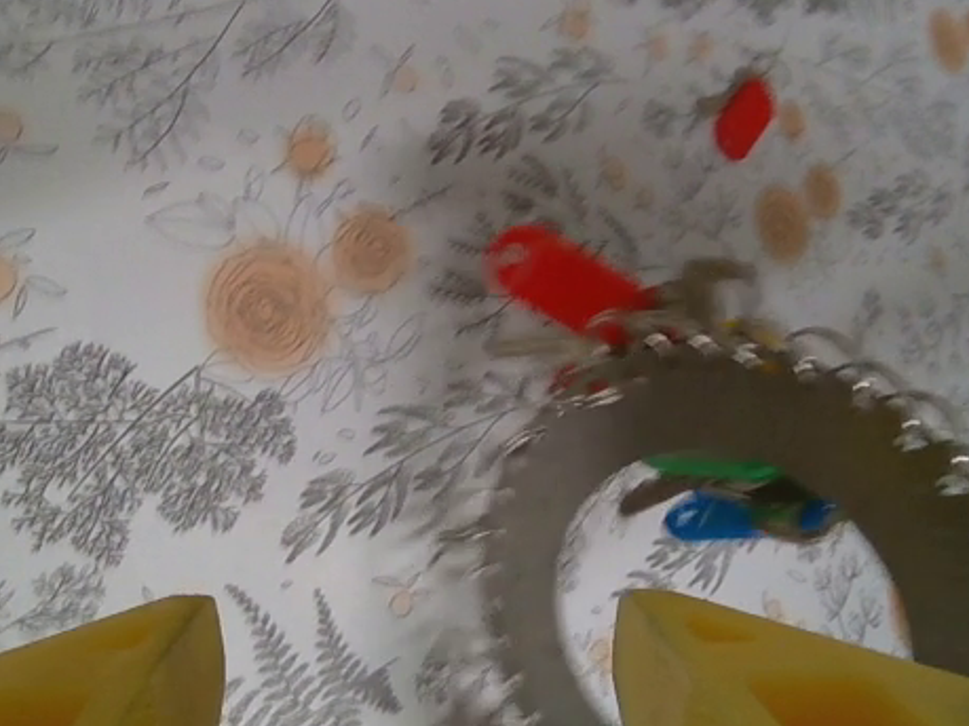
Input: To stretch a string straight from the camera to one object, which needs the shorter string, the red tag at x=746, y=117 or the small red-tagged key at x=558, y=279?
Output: The small red-tagged key
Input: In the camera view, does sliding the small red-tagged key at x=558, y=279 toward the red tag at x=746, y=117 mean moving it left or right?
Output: Right
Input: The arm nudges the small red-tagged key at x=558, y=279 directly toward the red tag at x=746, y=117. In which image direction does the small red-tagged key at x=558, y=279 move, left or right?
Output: Right
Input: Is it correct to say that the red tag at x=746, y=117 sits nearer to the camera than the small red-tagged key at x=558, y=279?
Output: No
